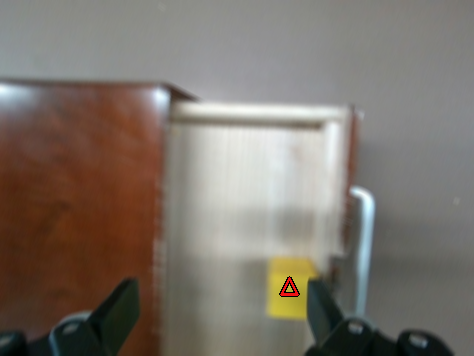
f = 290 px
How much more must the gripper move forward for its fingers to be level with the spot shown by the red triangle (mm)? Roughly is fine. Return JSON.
{"value_mm": 130}
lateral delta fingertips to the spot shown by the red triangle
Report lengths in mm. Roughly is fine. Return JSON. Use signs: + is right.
{"right_mm": 62}
